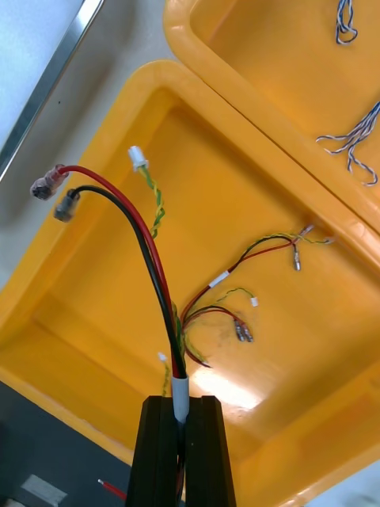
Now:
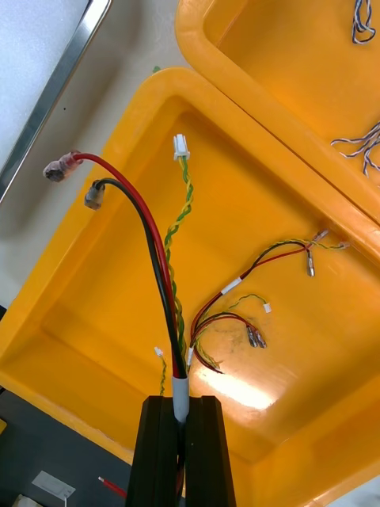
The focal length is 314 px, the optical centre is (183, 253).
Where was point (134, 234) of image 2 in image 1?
[124, 226]
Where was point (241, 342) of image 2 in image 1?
[229, 336]
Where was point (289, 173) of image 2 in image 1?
[272, 164]
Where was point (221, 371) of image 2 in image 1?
[209, 366]
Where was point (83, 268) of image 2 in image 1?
[74, 259]
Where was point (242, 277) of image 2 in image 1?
[230, 271]
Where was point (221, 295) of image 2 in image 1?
[209, 288]
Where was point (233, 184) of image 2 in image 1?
[221, 179]
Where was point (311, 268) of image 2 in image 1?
[297, 262]
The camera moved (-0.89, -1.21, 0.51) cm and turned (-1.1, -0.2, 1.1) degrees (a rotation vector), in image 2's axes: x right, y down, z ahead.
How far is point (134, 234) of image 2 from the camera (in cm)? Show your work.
Same point in image 1: (124, 226)
Lens distortion: small
With the camera's turn undone = (124, 226) rotated by (1.1, 0.2, -1.1) degrees = (124, 221)
Disparity in y = 221 - 234 = -13 px
Pixels from centre = 221 - 253 = -32 px
Depth = (focal length * move down - pixels from centre * move ahead) / disparity = (314 * (-1.21) - (-32) * 0.51) / (-13) = (-379.94 - (-16.32)) / (-13) = -363.62 / (-13) = 28.0 cm
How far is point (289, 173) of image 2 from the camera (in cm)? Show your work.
Same point in image 1: (272, 164)
Lens distortion: small
With the camera's turn undone = (272, 164) rotated by (1.1, 0.2, -1.1) degrees = (272, 156)
Disparity in x = 272 - 289 = -17 px
Pixels from centre = 272 - 183 = 89 px
Depth = (focal length * move right - pixels from centre * move ahead) / disparity = (314 * (-0.89) - 89 * 0.51) / (-17) = (-279.46 - 45.39) / (-17) = -324.85 / (-17) = 19.1 cm
